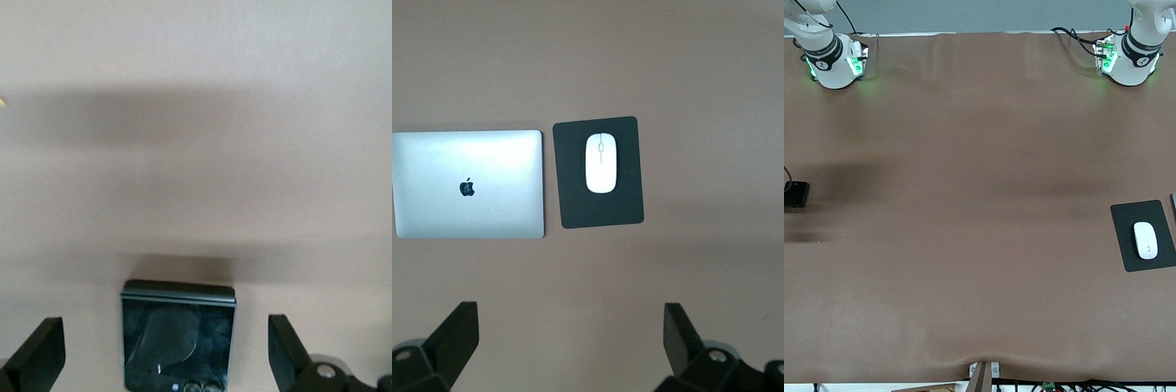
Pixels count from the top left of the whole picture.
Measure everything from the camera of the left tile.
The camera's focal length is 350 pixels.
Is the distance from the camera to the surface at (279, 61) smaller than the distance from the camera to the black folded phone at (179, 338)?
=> yes
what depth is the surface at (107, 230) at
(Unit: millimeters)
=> about 213mm
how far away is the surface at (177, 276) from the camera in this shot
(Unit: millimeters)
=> about 222mm
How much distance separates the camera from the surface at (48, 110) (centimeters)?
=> about 19.0cm
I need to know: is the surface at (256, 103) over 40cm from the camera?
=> no
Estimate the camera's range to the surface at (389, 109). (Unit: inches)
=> about 7.2in
